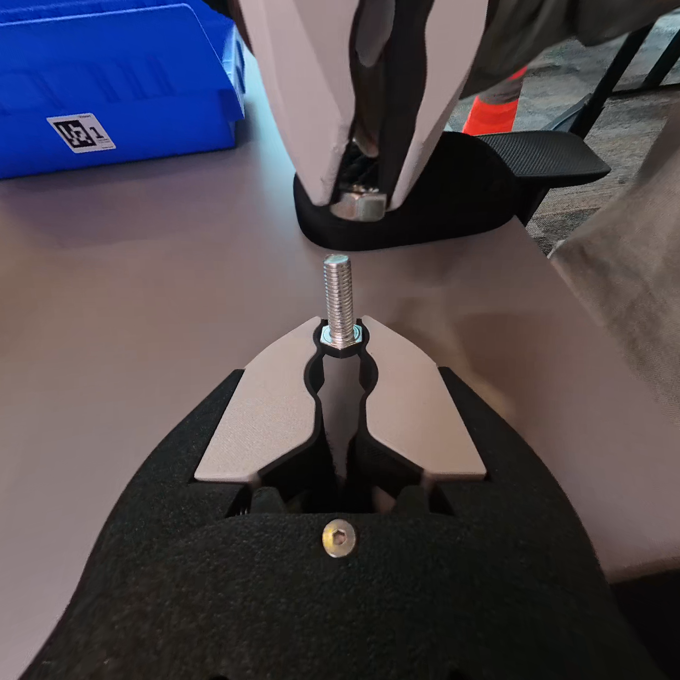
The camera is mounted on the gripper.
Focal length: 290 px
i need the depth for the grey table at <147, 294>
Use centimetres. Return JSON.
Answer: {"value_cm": 20.9}
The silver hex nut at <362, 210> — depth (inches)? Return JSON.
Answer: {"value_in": 3.3}
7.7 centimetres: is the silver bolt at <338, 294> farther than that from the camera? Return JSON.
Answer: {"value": true}
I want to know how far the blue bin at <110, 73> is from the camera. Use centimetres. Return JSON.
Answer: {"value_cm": 23.2}
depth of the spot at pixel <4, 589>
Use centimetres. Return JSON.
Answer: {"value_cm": 12.7}
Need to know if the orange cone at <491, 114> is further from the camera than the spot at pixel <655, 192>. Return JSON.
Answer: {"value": true}
